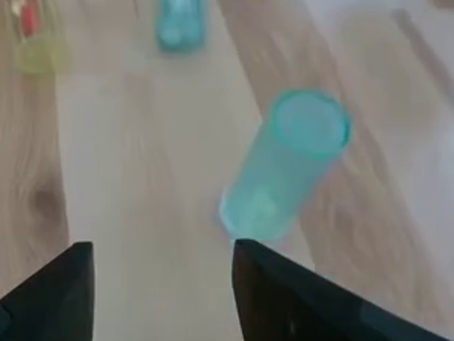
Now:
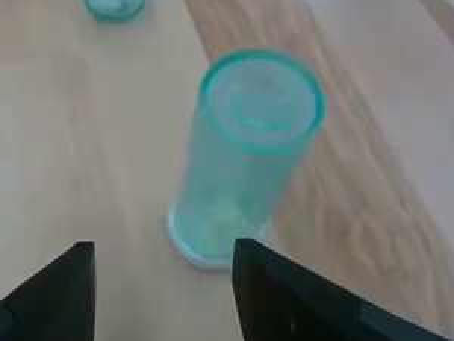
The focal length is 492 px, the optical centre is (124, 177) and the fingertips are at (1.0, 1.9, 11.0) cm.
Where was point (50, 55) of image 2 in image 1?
[124, 73]
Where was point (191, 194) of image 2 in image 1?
[244, 189]
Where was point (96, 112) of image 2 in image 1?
[161, 122]
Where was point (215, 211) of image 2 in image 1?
[259, 204]
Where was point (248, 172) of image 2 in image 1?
[295, 172]
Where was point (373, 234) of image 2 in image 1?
[371, 230]
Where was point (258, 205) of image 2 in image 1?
[291, 201]
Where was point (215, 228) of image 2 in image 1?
[257, 217]
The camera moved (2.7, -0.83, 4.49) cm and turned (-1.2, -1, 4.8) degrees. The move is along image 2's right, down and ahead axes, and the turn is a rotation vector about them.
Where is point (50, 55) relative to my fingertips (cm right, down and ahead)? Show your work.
In image 1: (124, 73)
Lens distortion: small
Corrected for the turn = (124, 73) rotated by (1.2, 1, -4.8) degrees = (123, 62)
Parallax in x = 123 - 50 = 73 px
Pixels from centre = 123 - 124 = -1 px
Depth = (focal length * move right - pixels from centre * move ahead) / parallax = (492 * 2.7 - (-1) * 4.49) / 73 = (1328.4 - (-4.49)) / 73 = 1332.89 / 73 = 18.3 cm
Right of the camera = (x - centre x) * depth / focal length = (50 - 124) * 18.3 / 492 = -2.8 cm
Down from the camera = (y - centre y) * depth / focal length = (55 - 177) * 18.3 / 492 = -4.5 cm
Offset = (right, down, depth) - fingertips = (-2.8, -4.5, 18.3) - (1.0, 1.9, 11.0) = (-3.8, -6.4, 7.3) cm
If I closed now, would that point be between the fingertips? no
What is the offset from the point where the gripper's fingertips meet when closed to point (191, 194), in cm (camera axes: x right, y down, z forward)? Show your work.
In image 1: (244, 189)
Lens distortion: small
Corrected for the turn = (244, 189) rotated by (1.2, 1, -4.8) degrees = (253, 168)
Parallax in x = 253 - 191 = 62 px
Pixels from centre = 253 - 124 = 129 px
Depth = (focal length * move right - pixels from centre * move ahead) / parallax = (492 * 2.7 - 129 * 4.49) / 62 = (1328.4 - 579.21) / 62 = 749.19 / 62 = 12.1 cm
Right of the camera = (x - centre x) * depth / focal length = (191 - 124) * 12.1 / 492 = 1.6 cm
Down from the camera = (y - centre y) * depth / focal length = (194 - 177) * 12.1 / 492 = 0.4 cm
Offset = (right, down, depth) - fingertips = (1.6, 0.4, 12.1) - (1.0, 1.9, 11.0) = (0.6, -1.5, 1.1) cm
If I closed now, would that point be between the fingertips? no
